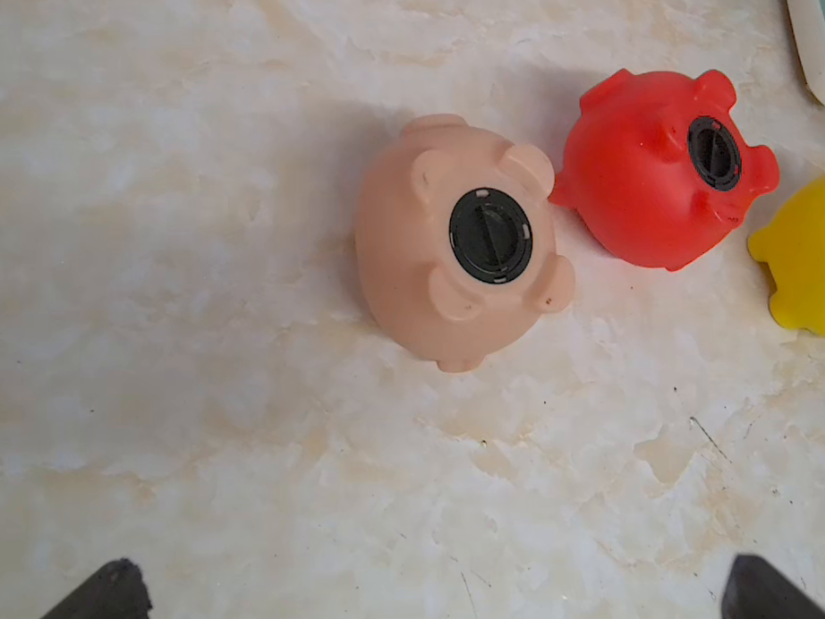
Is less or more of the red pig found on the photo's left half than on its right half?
Less
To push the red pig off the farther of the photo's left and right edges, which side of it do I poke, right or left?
Right
